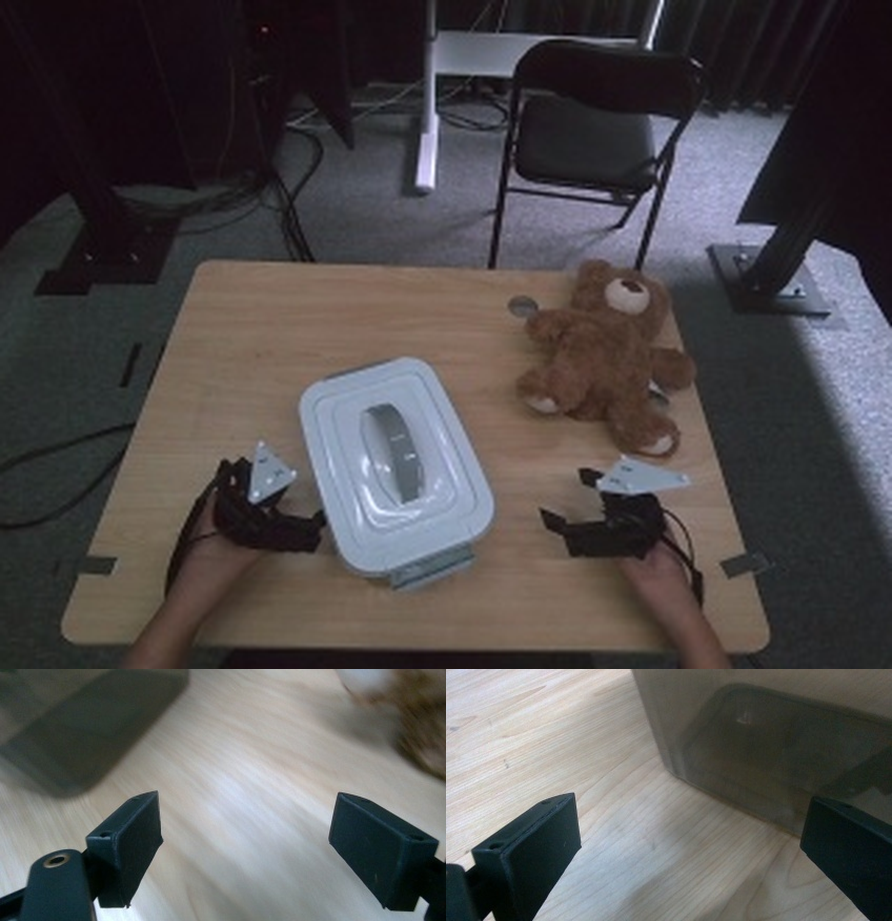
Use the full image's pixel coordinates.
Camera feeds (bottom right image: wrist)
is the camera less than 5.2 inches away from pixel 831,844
Yes

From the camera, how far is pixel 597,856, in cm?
13.9 centimeters.

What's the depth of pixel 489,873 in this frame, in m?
0.055 meters, roughly.

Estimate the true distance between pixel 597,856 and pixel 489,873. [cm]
Just about 8.6 centimeters.

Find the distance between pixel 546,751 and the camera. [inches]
Roughly 7.5 inches.

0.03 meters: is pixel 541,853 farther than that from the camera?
Yes

